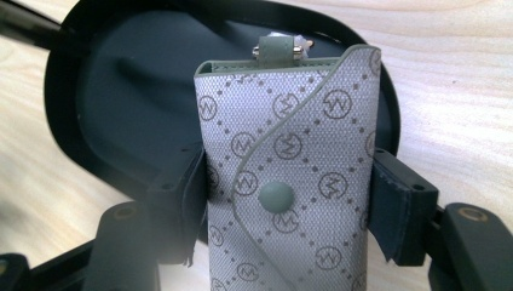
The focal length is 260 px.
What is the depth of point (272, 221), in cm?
8.0
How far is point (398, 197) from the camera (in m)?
0.069
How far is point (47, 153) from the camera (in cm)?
28.1
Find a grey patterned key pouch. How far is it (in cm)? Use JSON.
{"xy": [287, 109], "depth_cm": 7.4}
